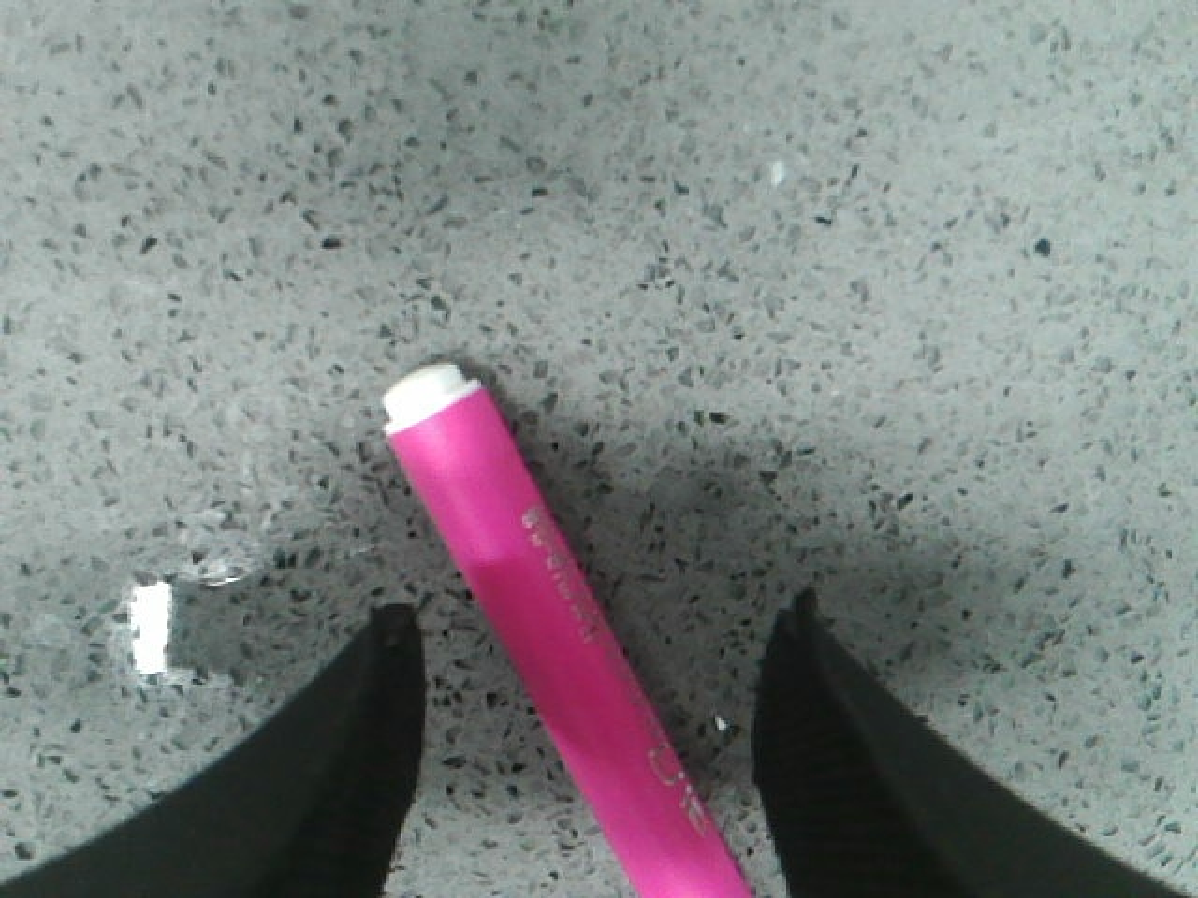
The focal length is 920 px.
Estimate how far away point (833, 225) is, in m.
0.15
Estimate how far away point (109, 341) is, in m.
0.13
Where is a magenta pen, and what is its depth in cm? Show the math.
Pixel: (446, 431)
Opposite edges: (518, 668), (606, 622)
Span in pixels = √((606 − 518)² + (668 − 622)²) = 99 px
True span ≈ 1.4 cm
Depth = focal length × true span ÷ span in pixels = 920 × 1.4 ÷ 99 = 13.0 cm
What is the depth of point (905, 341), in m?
0.15
